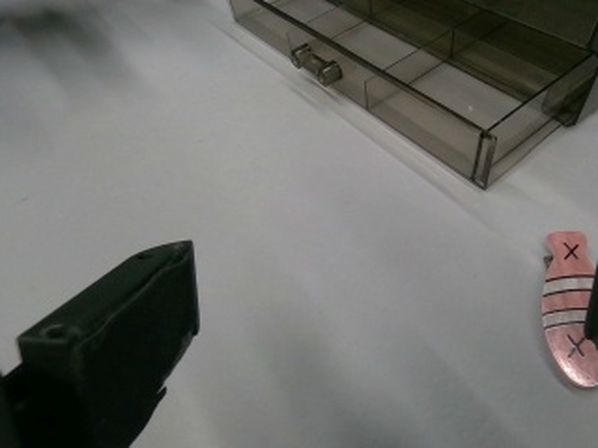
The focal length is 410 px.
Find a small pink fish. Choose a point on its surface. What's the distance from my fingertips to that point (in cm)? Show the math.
Where the fingertips would meet: pixel (380, 247), depth ≈ 11.2 cm
Small pink fish: pixel (578, 359), depth ≈ 13.1 cm
Ahead = object depth − fingertip depth = 13.1 − 11.2 = 1.9 cm
Right of the fingertips ≈ 6.5 cm
Down from the fingertips ≈ 3.7 cm
Distance = √(ahead² + right² + down²) = √(1.9² + 6.5² + 3.7²) = 7.7 cm
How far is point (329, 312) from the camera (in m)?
0.150
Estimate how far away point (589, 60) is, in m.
0.176
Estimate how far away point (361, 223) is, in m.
0.174
